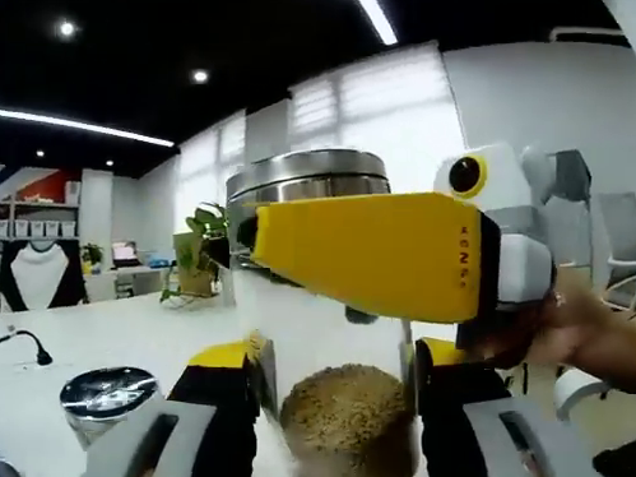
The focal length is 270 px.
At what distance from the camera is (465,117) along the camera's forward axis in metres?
1.778

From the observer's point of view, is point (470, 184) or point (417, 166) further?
point (417, 166)

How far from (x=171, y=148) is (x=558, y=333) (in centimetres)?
488.3

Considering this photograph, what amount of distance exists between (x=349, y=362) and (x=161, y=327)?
0.646 metres

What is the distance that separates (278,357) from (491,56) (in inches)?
105.42

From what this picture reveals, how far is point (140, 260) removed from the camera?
9.033ft

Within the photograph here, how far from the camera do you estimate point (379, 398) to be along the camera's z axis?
0.074m

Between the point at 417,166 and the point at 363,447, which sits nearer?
the point at 363,447

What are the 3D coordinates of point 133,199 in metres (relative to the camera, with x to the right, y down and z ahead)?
(-3.618, -0.691, 4.274)

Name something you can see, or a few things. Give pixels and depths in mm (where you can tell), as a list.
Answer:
- clear seasoning bottle [348,431]
- potted plant [195,255]: 780 mm
- black gooseneck microphone [43,357]
- white table [115,336]

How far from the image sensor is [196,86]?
2.703 meters

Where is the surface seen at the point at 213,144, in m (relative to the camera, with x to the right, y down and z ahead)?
(-1.475, -1.275, 3.369)

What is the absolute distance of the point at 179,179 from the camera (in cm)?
378.0

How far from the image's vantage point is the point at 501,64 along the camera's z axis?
1537mm

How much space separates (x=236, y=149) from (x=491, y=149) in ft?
11.071

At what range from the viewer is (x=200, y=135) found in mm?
3528

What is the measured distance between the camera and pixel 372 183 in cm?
7.5

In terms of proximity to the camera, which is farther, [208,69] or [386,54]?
[208,69]
